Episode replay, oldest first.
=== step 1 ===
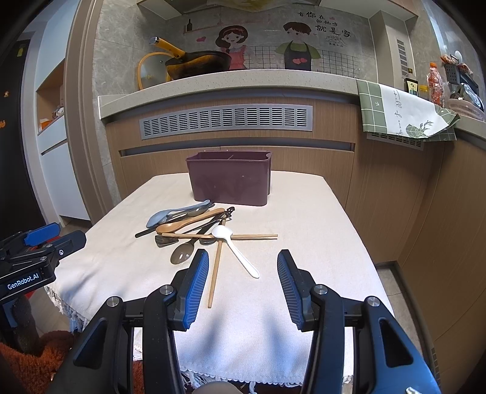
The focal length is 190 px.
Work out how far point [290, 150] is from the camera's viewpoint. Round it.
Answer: The distance from the camera to point [290, 150] is 55cm.
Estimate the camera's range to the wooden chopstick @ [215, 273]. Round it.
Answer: The depth at the wooden chopstick @ [215, 273] is 25cm.
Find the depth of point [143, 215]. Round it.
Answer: Looking through the camera, point [143, 215] is about 40cm away.
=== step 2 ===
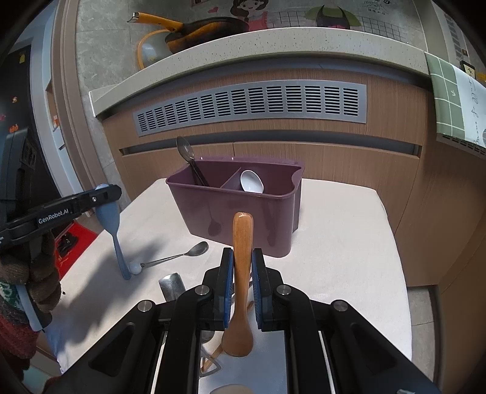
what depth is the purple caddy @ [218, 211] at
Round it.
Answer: Seen from the camera, the purple caddy @ [218, 211] lies at a depth of 24cm.
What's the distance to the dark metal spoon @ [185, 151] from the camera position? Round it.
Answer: Relative to the camera, the dark metal spoon @ [185, 151] sits at a depth of 30cm.
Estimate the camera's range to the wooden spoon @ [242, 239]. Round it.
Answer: Relative to the camera, the wooden spoon @ [242, 239] sits at a depth of 12cm.
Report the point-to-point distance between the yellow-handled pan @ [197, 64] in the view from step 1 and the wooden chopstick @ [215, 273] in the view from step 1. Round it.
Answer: A straight line from the yellow-handled pan @ [197, 64] in the view from step 1 to the wooden chopstick @ [215, 273] in the view from step 1 would be 77cm long.
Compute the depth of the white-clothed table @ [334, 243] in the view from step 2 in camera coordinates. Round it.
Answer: Looking through the camera, the white-clothed table @ [334, 243] in the view from step 2 is about 25cm away.
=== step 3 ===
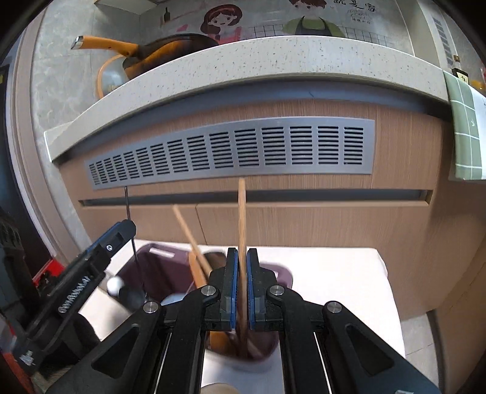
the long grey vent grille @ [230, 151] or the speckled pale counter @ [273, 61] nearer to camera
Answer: Looking at the long grey vent grille @ [230, 151] and the speckled pale counter @ [273, 61], the camera sits closer to the speckled pale counter.
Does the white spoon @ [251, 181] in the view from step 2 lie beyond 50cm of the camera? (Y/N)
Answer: N
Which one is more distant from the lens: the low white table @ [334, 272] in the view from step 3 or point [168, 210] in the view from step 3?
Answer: Comparing point [168, 210] in the view from step 3 and the low white table @ [334, 272] in the view from step 3, the more distant object is point [168, 210] in the view from step 3.
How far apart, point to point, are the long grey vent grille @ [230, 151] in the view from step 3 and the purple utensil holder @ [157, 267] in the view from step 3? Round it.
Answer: Between the long grey vent grille @ [230, 151] in the view from step 3 and the purple utensil holder @ [157, 267] in the view from step 3, the distance is 19cm.
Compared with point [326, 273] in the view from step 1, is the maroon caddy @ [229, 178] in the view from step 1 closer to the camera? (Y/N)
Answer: N
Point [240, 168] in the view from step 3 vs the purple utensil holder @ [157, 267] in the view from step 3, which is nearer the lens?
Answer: Point [240, 168] in the view from step 3 and the purple utensil holder @ [157, 267] in the view from step 3 differ in depth, and the closer of them is the purple utensil holder @ [157, 267] in the view from step 3.
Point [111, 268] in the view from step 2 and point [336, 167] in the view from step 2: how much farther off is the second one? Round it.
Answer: The extra depth of point [336, 167] in the view from step 2 over point [111, 268] in the view from step 2 is 10cm.
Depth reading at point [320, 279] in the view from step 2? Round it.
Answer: The distance from the camera to point [320, 279] in the view from step 2 is 21cm.
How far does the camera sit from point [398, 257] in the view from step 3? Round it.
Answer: The z-distance from the camera to point [398, 257] in the view from step 3 is 28cm.
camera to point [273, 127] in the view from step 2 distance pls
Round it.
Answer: The estimated depth of point [273, 127] in the view from step 2 from the camera is 36cm.
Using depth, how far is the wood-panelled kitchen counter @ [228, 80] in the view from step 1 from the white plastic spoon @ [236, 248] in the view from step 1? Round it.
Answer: The real-world distance between the wood-panelled kitchen counter @ [228, 80] in the view from step 1 and the white plastic spoon @ [236, 248] in the view from step 1 is approximately 46cm.
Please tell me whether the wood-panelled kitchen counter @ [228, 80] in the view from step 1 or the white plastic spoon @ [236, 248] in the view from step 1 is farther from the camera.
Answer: Depth comparison of the wood-panelled kitchen counter @ [228, 80] in the view from step 1 and the white plastic spoon @ [236, 248] in the view from step 1: the farther is the wood-panelled kitchen counter.
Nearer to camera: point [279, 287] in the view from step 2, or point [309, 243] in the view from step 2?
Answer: Of point [279, 287] in the view from step 2 and point [309, 243] in the view from step 2, the one in front from the camera's view is point [279, 287] in the view from step 2.
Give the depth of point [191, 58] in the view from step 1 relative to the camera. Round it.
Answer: The photo places point [191, 58] in the view from step 1 at a depth of 56cm.
